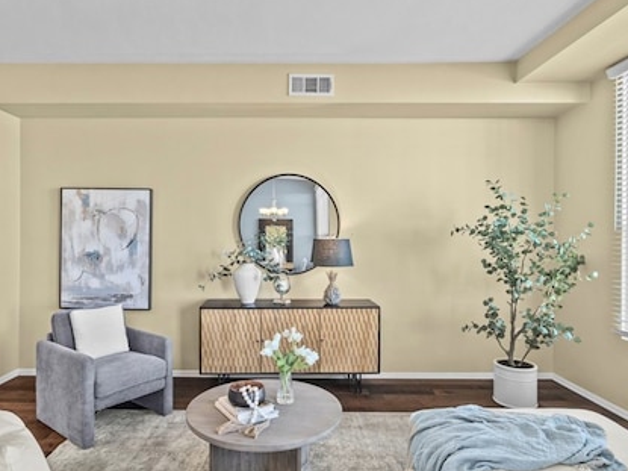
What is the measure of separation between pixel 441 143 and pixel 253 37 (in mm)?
2015

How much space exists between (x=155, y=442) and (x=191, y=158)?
8.12 feet

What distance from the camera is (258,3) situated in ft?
8.80

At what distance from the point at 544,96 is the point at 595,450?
2920 mm

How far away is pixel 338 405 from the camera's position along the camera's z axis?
7.71 ft

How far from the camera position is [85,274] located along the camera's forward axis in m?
3.93

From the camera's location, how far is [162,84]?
11.7ft

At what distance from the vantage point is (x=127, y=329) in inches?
132

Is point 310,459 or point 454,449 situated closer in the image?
point 454,449

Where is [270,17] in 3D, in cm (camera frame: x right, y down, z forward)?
(-30, -145, 285)

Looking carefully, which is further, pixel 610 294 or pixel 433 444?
pixel 610 294

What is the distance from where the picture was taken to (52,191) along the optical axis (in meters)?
3.96

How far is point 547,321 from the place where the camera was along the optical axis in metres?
3.41

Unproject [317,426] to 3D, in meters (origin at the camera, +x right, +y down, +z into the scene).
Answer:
(0.01, 0.93, 2.08)

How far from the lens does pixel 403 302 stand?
4148 mm

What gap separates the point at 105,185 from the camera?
398 cm

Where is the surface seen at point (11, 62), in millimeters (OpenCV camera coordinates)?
(-2553, -1452, 3472)

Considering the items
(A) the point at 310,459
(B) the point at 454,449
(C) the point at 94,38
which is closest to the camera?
(B) the point at 454,449

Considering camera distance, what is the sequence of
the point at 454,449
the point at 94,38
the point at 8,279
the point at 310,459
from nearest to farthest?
the point at 454,449 < the point at 310,459 < the point at 94,38 < the point at 8,279

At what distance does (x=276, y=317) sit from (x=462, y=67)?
2623 millimetres

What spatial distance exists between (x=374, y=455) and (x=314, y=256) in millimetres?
1673

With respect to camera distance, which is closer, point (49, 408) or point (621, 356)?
point (49, 408)

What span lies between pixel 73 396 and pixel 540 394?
3.69 meters
